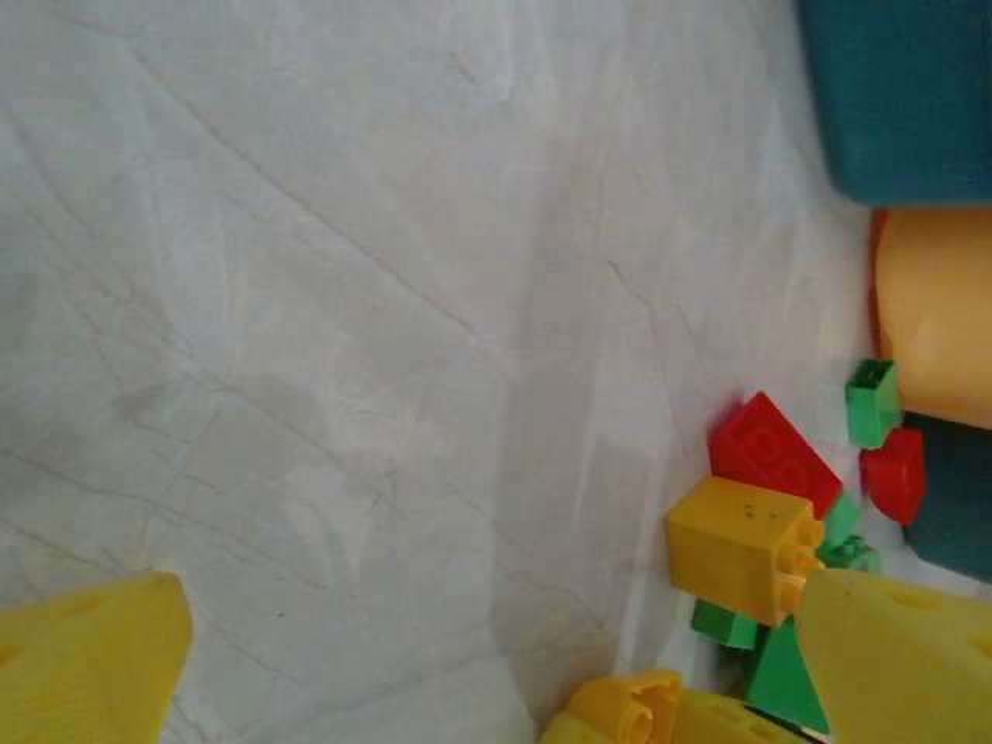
(1) If a text caption were centered exactly between the red block at 893,479 and the yellow brick at 741,541, on which side of the caption would the yellow brick at 741,541 be: right or left?
Solution: Left.
(2) If I rotate the picture 90 degrees clockwise, is the gripper above or below the green lego at 873,409?
Solution: Above.
(3) If a photographer sorted just the yellow brick at 741,541 and the green lego at 873,409 into near and far layers, would the green lego at 873,409 go in the foreground or the background?
Solution: The background.
(4) Treating the picture as a map oriented with north at the top, which is further south: the green lego at 873,409 or the yellow brick at 741,541?
Solution: The yellow brick.
(5) To push the red block at 893,479 closer to the yellow brick at 741,541, which way in the camera image should the gripper shove it, left or right?
Solution: Left.
(6) Suppose the red block at 893,479 were placed in the yellow brick at 741,541's spot. Would it appear larger in the camera image than it does now?
Solution: Yes.
